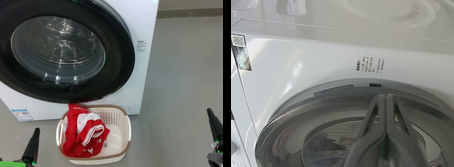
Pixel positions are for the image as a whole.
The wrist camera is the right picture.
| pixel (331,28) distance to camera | 43 centimetres |
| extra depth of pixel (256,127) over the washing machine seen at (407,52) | 15 centimetres |
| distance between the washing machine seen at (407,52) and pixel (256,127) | 37 centimetres |
